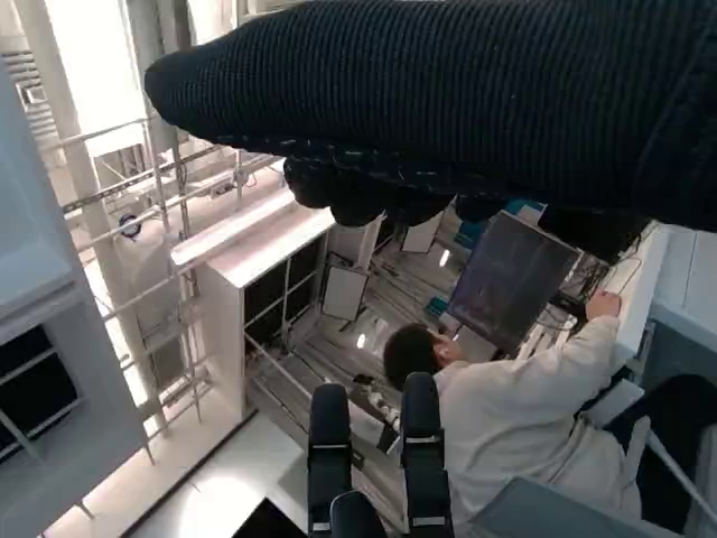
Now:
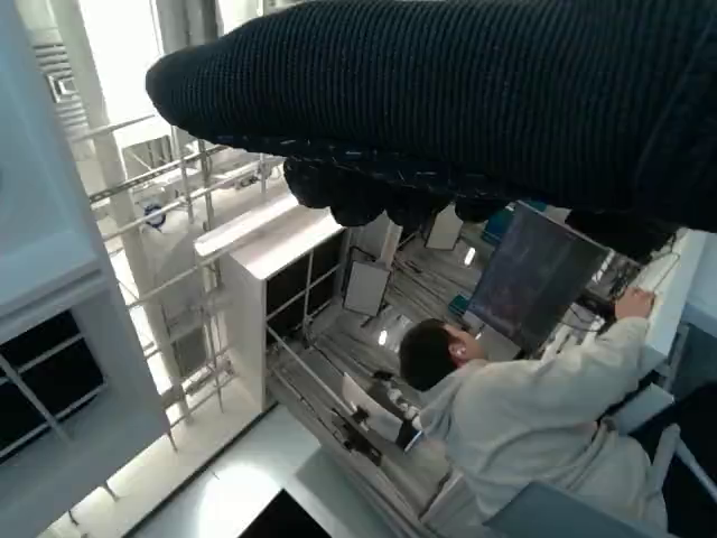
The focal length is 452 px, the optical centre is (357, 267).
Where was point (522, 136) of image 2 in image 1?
on the gripper
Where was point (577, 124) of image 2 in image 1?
on the gripper
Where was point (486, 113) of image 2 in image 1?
on the gripper
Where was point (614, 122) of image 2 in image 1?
on the gripper
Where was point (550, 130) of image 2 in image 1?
on the gripper
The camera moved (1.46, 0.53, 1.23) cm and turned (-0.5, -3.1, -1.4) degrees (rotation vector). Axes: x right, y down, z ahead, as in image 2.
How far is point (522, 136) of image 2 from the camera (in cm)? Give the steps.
In image 1: it moves with the camera, so can't triangulate
Depth by eye ~ 6.1 cm
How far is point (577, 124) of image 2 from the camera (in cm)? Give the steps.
In image 1: it moves with the camera, so can't triangulate
Depth by eye ~ 5.8 cm
